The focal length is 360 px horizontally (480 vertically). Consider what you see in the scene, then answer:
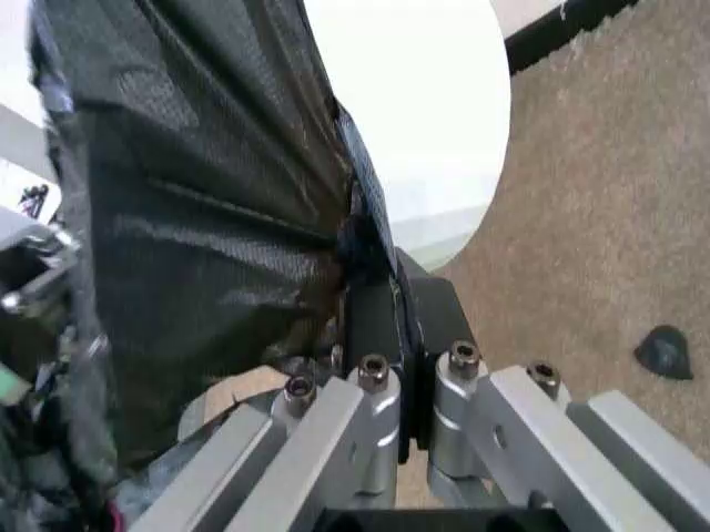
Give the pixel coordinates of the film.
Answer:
(367, 237)

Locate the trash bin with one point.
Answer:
(444, 133)

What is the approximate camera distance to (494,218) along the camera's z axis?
516 mm

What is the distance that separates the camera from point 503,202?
51.5 cm
